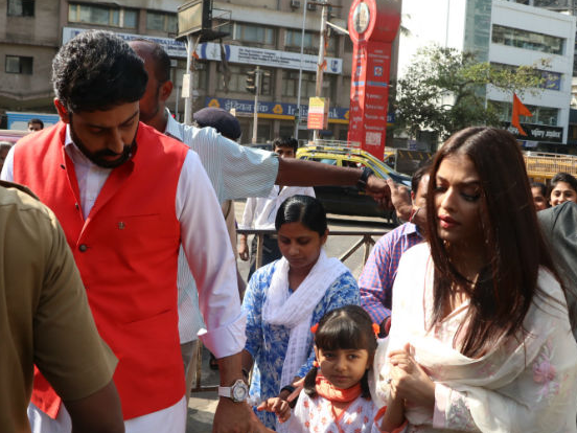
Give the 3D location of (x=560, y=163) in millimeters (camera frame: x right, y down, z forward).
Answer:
(8618, -1670, 23292)

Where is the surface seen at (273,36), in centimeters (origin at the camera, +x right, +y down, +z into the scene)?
(-90, -1075, 4408)

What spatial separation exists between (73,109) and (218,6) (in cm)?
4144

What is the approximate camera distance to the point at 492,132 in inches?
85.5

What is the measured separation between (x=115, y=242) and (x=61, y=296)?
2.53ft

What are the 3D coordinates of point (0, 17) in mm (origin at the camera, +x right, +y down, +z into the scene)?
(-14485, -10013, 37233)

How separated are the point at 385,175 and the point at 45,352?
16710 millimetres

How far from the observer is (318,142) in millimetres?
27333

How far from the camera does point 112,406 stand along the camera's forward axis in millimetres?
1615

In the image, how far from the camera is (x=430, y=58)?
44127 millimetres

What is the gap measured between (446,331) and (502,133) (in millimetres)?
614

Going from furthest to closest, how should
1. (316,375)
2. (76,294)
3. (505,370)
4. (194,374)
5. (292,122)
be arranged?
(292,122) > (194,374) > (316,375) > (505,370) > (76,294)

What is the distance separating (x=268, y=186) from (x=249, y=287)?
609mm

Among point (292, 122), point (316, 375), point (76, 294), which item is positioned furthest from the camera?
point (292, 122)

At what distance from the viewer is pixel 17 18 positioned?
37670 mm

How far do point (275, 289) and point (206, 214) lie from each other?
114 centimetres

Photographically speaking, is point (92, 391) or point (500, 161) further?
point (500, 161)

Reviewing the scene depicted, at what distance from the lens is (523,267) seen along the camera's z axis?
6.77 ft

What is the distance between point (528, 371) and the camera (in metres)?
2.01

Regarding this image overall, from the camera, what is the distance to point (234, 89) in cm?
4309

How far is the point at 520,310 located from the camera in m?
2.02

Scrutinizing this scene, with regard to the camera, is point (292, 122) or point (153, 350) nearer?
point (153, 350)

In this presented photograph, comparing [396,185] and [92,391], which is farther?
[396,185]
